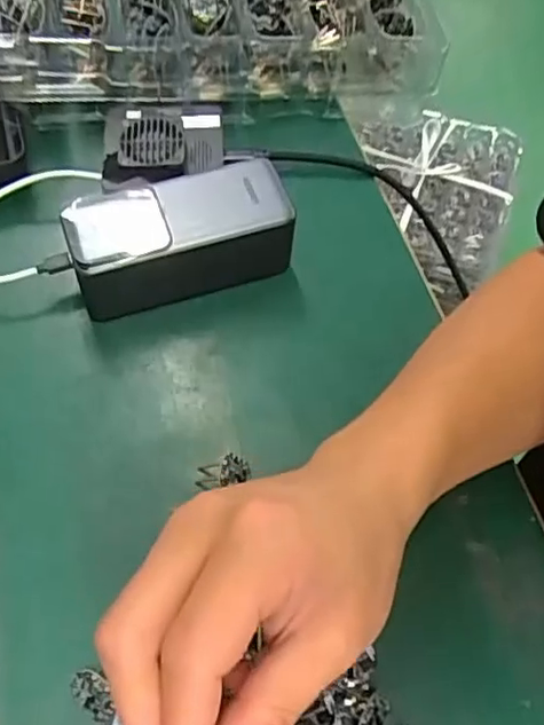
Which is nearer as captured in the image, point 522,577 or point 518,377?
point 518,377

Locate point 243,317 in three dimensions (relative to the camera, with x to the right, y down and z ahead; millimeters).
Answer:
(-18, -27, 424)

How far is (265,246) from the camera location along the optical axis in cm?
41.1

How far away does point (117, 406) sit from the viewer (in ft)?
1.257

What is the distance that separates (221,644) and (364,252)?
1.036 feet

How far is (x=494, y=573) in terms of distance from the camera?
0.357 meters

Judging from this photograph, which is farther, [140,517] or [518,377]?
[140,517]

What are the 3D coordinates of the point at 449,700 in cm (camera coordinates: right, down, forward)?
(8.2, 15.7, 32.3)

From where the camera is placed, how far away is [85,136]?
0.467 metres

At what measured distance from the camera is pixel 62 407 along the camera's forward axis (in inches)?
14.97

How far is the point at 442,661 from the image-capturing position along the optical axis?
0.331 m

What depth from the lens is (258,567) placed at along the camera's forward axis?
0.654 feet

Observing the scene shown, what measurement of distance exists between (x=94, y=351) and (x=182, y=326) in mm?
55

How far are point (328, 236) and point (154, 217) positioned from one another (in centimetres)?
12.0

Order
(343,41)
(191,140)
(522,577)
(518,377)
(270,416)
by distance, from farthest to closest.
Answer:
1. (343,41)
2. (191,140)
3. (270,416)
4. (522,577)
5. (518,377)

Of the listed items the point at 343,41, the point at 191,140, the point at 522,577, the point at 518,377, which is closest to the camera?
the point at 518,377

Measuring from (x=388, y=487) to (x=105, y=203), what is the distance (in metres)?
0.239

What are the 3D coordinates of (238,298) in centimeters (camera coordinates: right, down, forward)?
(-2.1, -3.9, 42.9)

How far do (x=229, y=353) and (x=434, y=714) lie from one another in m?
0.215

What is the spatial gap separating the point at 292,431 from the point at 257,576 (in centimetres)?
19.2

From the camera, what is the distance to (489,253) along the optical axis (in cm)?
105.1

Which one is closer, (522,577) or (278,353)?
(522,577)

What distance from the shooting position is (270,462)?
380 millimetres
